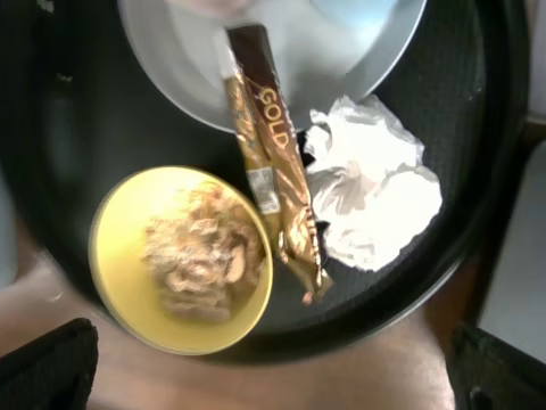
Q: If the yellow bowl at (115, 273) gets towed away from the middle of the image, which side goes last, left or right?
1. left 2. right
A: 2
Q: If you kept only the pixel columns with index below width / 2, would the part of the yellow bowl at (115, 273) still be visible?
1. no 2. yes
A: 2
